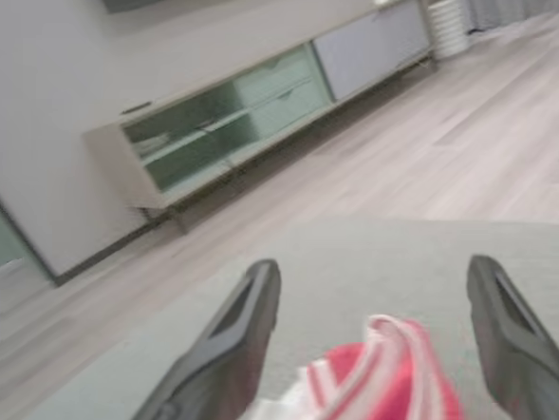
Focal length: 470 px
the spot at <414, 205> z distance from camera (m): 1.32
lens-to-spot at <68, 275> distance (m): 2.14
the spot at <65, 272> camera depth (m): 2.13
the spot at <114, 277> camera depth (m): 1.93
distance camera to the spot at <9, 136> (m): 2.02
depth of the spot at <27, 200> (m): 2.06
